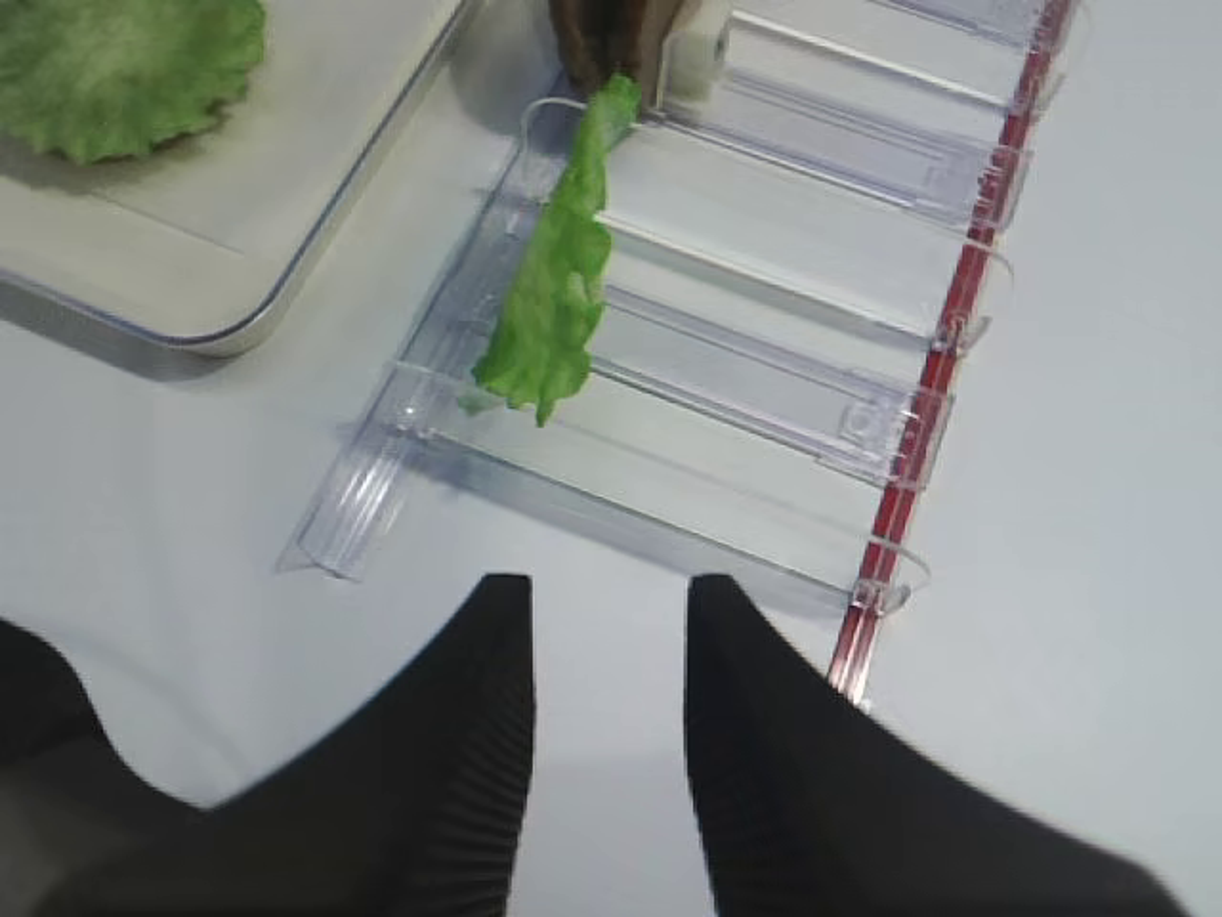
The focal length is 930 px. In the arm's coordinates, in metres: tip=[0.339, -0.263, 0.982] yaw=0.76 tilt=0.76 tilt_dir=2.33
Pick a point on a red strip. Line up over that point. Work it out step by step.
Red strip: pixel (953, 344)
Where the gripper would land: (604, 726)
Error right in the image ≈ 0.129 m
Error up in the image ≈ 0.137 m
Image right, in the arm's axes = (cos(yaw), sin(yaw)) = (cos(0.76), sin(0.76)) = (0.725, 0.689)
Image up, in the arm's axes = (-sin(yaw), cos(yaw)) = (-0.689, 0.725)
Move = error right * image right + error up * image up = 0.129 * (0.725, 0.689) + 0.137 * (-0.689, 0.725) = (-0.001, 0.188) m
Target = tip + move = (0.339, -0.263) + (-0.001, 0.188) = (0.338, -0.075) m
Distance to move = sqrt((-0.001)^2 + 0.188^2) = 0.188 m
Lined up to begin with (within 0.02 m)? 0.188 >= 0.02, so no
